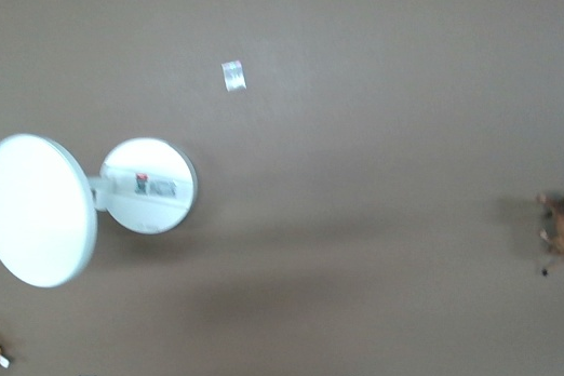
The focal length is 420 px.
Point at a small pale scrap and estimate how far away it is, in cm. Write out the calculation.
Pixel: (232, 72)
Opposite edges: (231, 61), (236, 89)
Size in pixels = √((236 − 231)² + (89 − 61)²) = 28 px
Actual size ≈ 3.5 cm
Depth = focal length × actual size ÷ size in pixels = 420 × 3.5 ÷ 28 = 52.5 cm
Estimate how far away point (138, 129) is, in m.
0.548
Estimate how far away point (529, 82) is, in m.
0.524
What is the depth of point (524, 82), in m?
0.524
